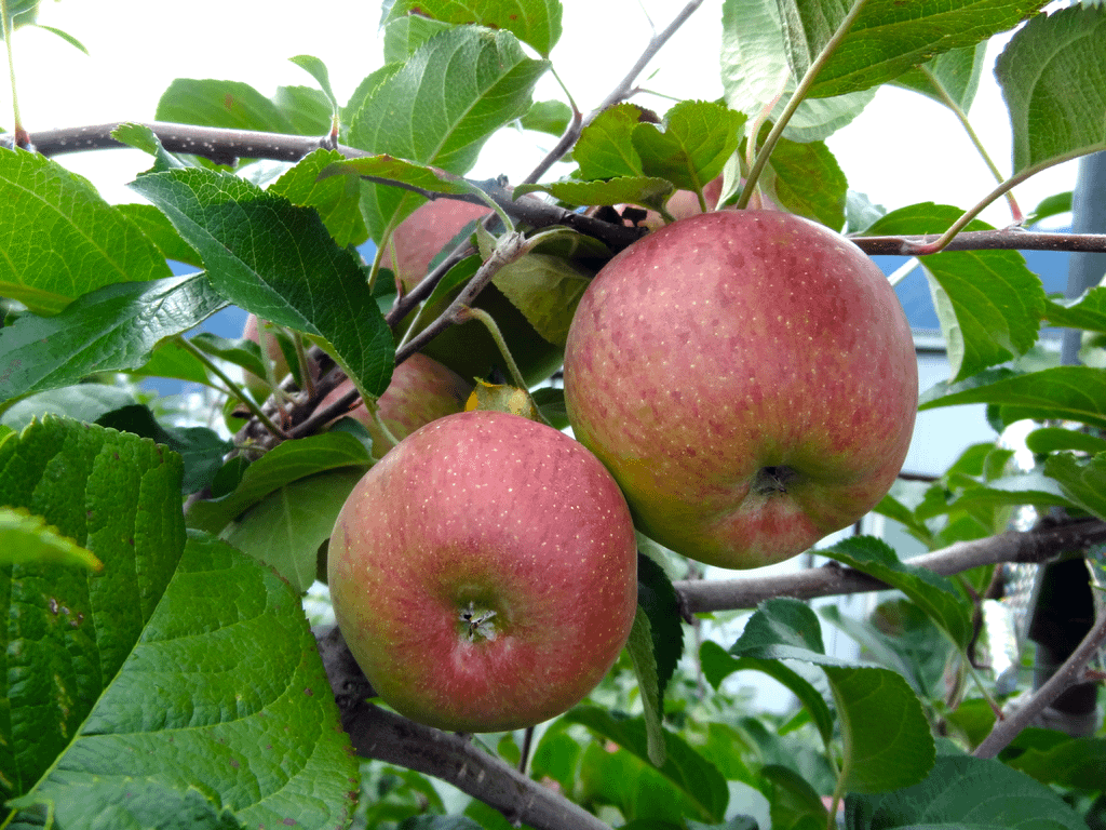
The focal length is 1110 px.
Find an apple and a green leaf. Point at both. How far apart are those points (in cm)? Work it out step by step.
Apple: pixel (743, 383), depth ≈ 24.0 cm
Green leaf: pixel (279, 266), depth ≈ 26.1 cm
Offset across the image ≈ 10.9 cm
Depth offset = 26.1 − 24.0 = 2.1 cm
Total distance = √(offset across the image² + depth offset²) = √(10.9² + 2.1²) = 11.1 cm
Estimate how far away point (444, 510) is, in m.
0.238
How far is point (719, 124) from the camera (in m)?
0.256
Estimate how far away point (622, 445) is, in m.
0.254
